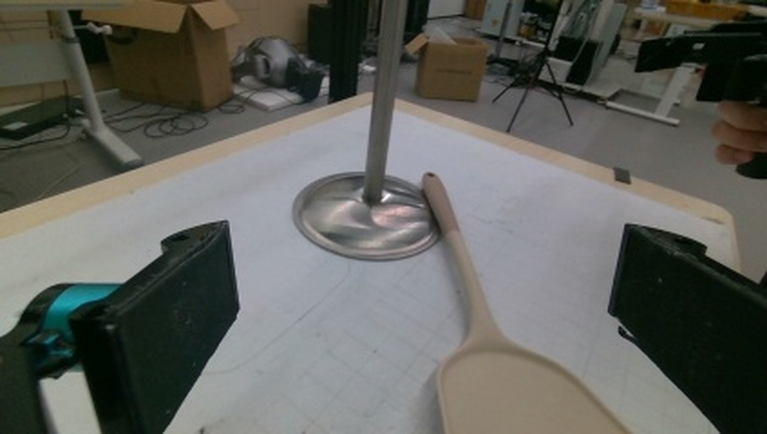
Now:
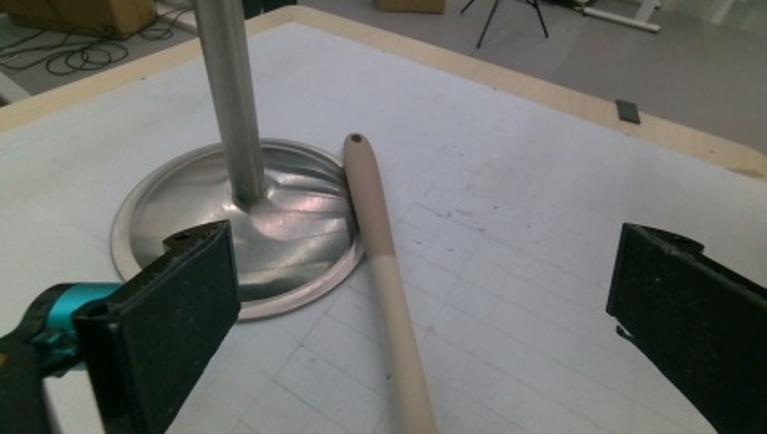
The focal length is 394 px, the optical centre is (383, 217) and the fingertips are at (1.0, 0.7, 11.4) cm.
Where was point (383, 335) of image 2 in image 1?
[454, 274]
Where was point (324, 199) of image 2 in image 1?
[410, 209]
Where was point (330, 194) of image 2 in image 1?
[413, 207]
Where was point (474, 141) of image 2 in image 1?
[507, 184]
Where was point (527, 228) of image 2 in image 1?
[541, 233]
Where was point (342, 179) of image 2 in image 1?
[423, 196]
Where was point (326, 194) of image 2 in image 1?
[411, 207]
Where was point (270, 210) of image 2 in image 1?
[379, 211]
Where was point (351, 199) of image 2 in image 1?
[427, 209]
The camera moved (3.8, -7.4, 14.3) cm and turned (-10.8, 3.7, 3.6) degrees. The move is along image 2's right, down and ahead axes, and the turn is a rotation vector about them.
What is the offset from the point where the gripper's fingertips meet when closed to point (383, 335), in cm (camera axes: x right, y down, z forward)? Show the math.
Same point in image 1: (454, 274)
Lens distortion: small
Corrected for the turn = (454, 274) rotated by (10.8, -3.7, -3.6) degrees = (429, 195)
Shift in y = 195 - 335 = -140 px
Pixels from centre = 195 - 217 = -22 px
Depth = (focal length * move down - pixels from centre * move ahead) / shift = (394 * (-7.4) - (-22) * 14.3) / (-140) = (-2915.6 - (-314.6)) / (-140) = -2601 / (-140) = 18.6 cm
Right of the camera = (x - centre x) * depth / focal length = (383 - 383) * 18.6 / 394 = 0.0 cm
Down from the camera = (y - centre y) * depth / focal length = (335 - 217) * 18.6 / 394 = 5.6 cm
From the fingertips = (right, down, depth) - fingertips = (0.0, 5.6, 18.6) - (1.0, 0.7, 11.4) = (-1.0, 4.9, 7.2) cm
Is that point where the fingertips would close? no
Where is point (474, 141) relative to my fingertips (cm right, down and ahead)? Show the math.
Same point in image 1: (507, 184)
Lens distortion: small
Corrected for the turn = (507, 184) rotated by (10.8, -3.7, -3.6) degrees = (479, 101)
Shift in y = 101 - 141 = -40 px
Pixels from centre = 101 - 217 = -116 px
Depth = (focal length * move down - pixels from centre * move ahead) / shift = (394 * (-7.4) - (-116) * 14.3) / (-40) = (-2915.6 - (-1658.8)) / (-40) = -1256.8 / (-40) = 31.4 cm
Right of the camera = (x - centre x) * depth / focal length = (474 - 383) * 31.4 / 394 = 7.3 cm
Down from the camera = (y - centre y) * depth / focal length = (141 - 217) * 31.4 / 394 = -6.1 cm
From the fingertips = (right, down, depth) - fingertips = (7.3, -6.1, 31.4) - (1.0, 0.7, 11.4) = (6.3, -6.8, 20.0) cm
Is that point where the fingertips would close? no
